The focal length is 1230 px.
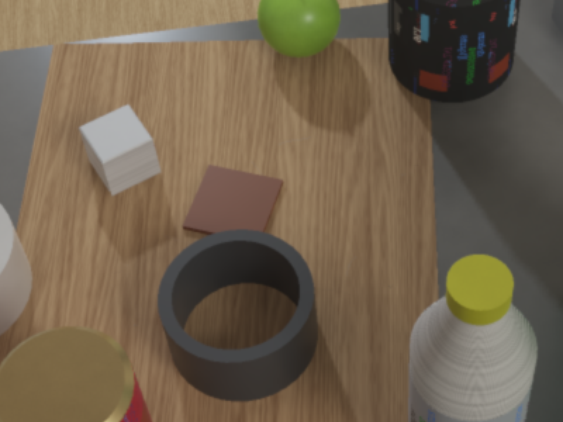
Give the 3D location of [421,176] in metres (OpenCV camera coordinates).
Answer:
(0.094, -0.023, 0.827)

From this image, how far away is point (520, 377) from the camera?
57.9 centimetres

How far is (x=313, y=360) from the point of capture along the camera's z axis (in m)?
0.75

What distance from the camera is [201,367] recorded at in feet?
2.34

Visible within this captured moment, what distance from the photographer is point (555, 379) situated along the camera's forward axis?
73.0 centimetres

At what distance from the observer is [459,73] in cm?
83.1

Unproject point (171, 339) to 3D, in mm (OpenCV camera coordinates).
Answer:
(-64, 75, 715)

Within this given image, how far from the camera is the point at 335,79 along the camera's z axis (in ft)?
2.90

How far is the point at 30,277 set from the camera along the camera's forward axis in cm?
79.6

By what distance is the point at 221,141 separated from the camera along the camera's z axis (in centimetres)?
85.8

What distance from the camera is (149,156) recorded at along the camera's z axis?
82.7cm
